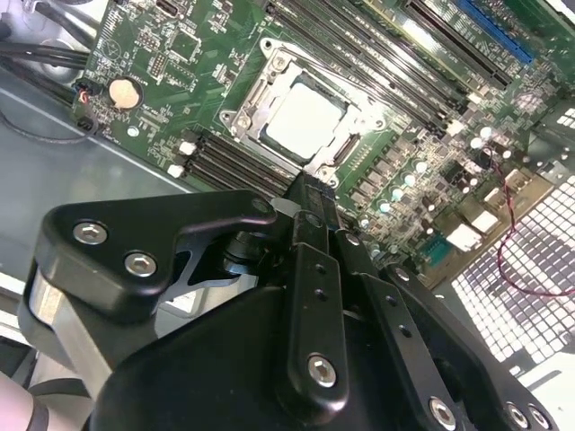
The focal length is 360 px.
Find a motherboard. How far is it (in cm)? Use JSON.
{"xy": [396, 101], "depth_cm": 24.9}
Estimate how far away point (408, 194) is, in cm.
28.6
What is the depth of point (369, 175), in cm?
27.1
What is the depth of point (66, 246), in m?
0.07
